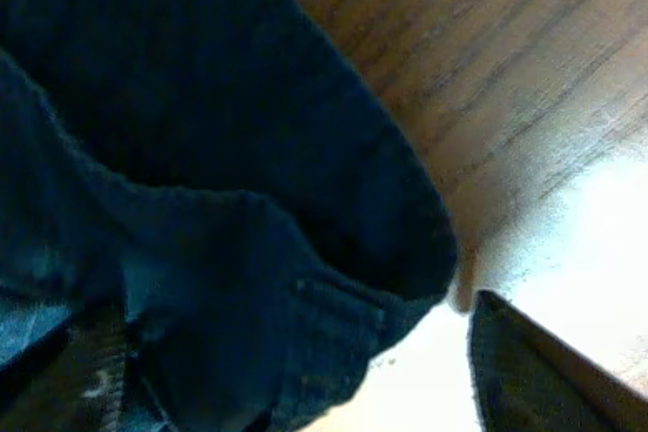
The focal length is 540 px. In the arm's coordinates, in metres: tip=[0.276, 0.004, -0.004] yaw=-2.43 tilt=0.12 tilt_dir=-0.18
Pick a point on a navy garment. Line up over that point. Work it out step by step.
Navy garment: at (77, 127)
Spot straight below the gripper: (291, 338)
Error right in the picture ≈ -0.037 m
Error up in the picture ≈ 0.036 m
Picture right, in the arm's axes = (cos(yaw), sin(yaw)) = (cos(-2.43), sin(-2.43)) = (-0.757, -0.653)
Picture up, in the arm's axes = (-sin(yaw), cos(yaw)) = (0.653, -0.757)
Move = error right × picture right + error up × picture up = -0.037 × (-0.757, -0.653) + 0.036 × (0.653, -0.757) = (0.052, -0.003) m
New position = tip + move = (0.276, 0.004) + (0.052, -0.003) = (0.328, 0.001) m
Length of the move = √(0.052² + (-0.003)²) = 0.052 m
Lined up already (within 0.02 m)? 0.052 ≥ 0.02, so no
